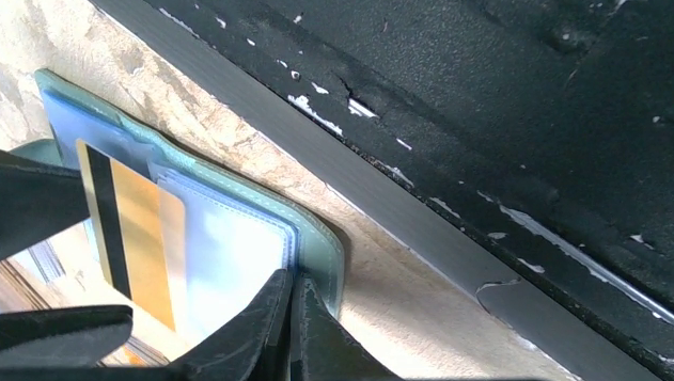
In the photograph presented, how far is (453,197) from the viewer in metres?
0.098

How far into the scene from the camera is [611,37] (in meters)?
0.068

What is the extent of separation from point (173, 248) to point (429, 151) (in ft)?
0.376

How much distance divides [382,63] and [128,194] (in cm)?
11.9

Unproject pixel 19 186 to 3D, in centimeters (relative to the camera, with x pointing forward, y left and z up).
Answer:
(17.3, 12.4, 0.2)

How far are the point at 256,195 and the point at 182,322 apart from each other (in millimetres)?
93

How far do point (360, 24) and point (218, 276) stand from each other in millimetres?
110

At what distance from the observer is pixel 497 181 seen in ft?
0.297

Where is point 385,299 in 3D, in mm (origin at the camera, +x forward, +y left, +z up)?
(134, -14, -32)

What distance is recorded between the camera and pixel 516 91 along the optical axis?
0.262 ft

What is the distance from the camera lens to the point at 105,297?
12.38 inches

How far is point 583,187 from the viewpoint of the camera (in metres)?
0.081

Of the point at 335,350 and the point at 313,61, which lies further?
the point at 313,61

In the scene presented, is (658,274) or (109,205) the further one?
(109,205)

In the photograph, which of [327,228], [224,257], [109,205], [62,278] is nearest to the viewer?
[327,228]

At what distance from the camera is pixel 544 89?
0.077m

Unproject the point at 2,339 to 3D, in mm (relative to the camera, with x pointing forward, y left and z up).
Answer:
(118, 91, -40)

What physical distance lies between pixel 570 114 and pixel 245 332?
0.071 m

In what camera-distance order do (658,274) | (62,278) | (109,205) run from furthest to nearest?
(62,278) > (109,205) > (658,274)

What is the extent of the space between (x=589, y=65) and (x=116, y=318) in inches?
5.46

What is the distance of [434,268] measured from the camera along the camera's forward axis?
0.385 feet

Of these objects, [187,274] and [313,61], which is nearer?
[313,61]

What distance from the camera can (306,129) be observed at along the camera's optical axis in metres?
0.120
